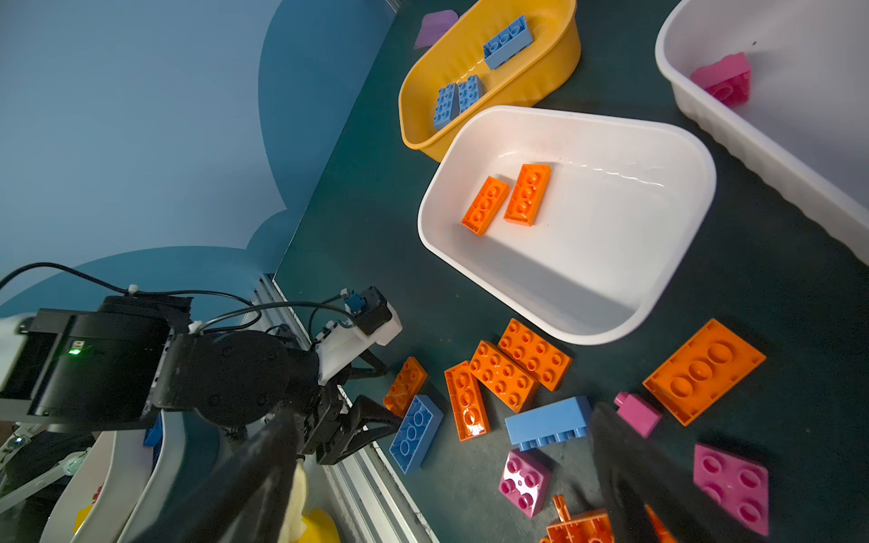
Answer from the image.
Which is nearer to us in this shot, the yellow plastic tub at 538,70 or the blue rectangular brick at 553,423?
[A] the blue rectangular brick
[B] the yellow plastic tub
A
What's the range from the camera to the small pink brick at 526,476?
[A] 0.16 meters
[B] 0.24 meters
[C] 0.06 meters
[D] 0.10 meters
B
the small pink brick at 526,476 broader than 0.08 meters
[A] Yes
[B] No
B
